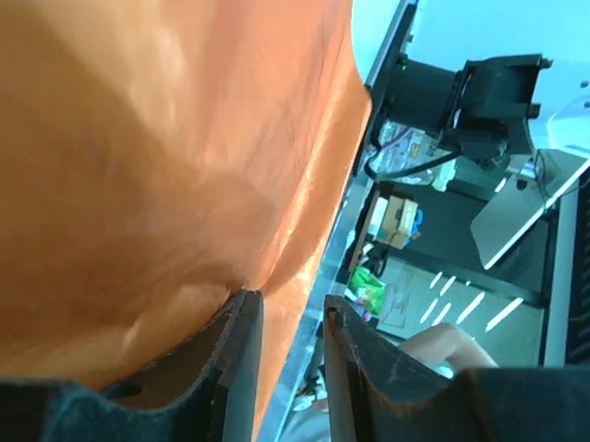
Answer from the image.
<question>Depth of the surface at [367, 296] from the viewer? Answer in a sentence.</question>
<answer>The camera sees the surface at [367, 296] at a depth of 104.5 inches.</answer>
<question>What distance is the surface at [436, 101] from the camera at? Answer in a sentence.</question>
<answer>The range from the camera to the surface at [436, 101] is 17.4 inches.</answer>
<question>Which of the surface at [588, 82] and the surface at [346, 125] is the camera farther from? Answer in a sentence.</question>
<answer>Of the pair the surface at [588, 82] and the surface at [346, 125], the one farther out is the surface at [588, 82].</answer>
